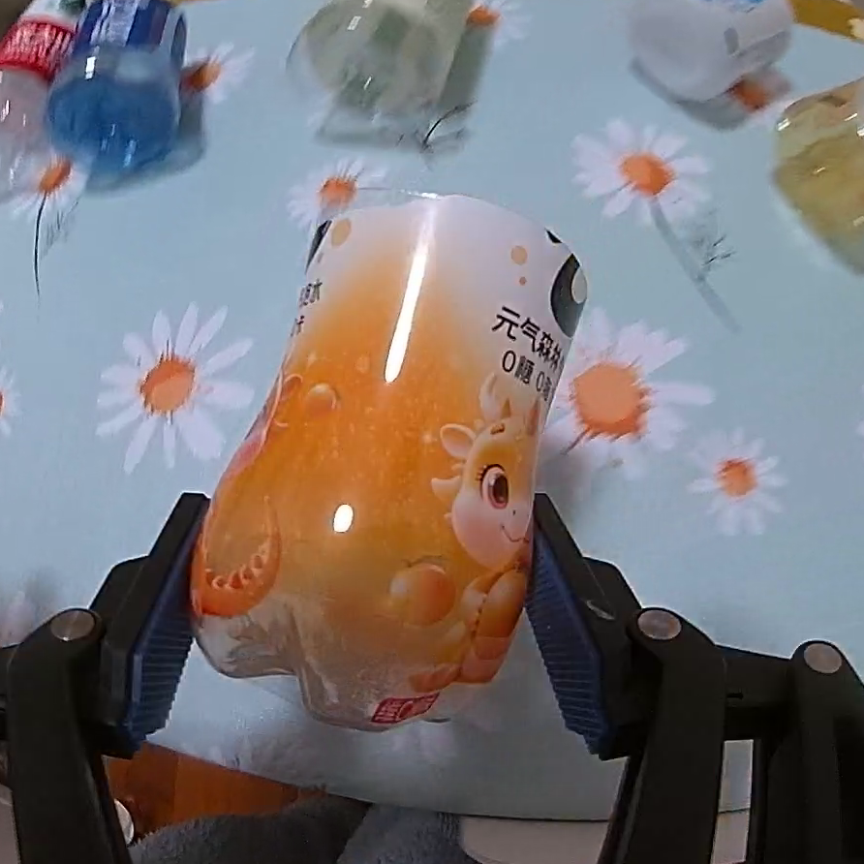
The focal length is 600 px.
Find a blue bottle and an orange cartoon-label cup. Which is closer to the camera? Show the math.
Blue bottle: pixel (113, 109), depth ≈ 23.3 cm
Orange cartoon-label cup: pixel (360, 560), depth ≈ 8.3 cm
Comparison: 8.3 < 23.3
Answer: orange cartoon-label cup
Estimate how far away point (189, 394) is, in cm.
20.7
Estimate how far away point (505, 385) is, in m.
0.097
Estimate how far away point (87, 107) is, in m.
0.228
